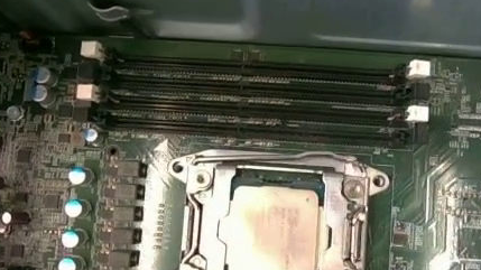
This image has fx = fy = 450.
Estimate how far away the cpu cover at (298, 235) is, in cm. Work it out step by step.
Physical size: about 8.3 cm
Opposite edges: (184, 229), (367, 240)
Apparent size = sqrt((367 - 184)^2 + (240 - 229)^2) = 183 px
Distance from the camera = focal length * physical size / apparent size = 450 * 8.3 / 183 = 20.4 cm
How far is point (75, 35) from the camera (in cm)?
21.7
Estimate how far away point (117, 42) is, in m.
0.214
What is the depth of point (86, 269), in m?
0.206
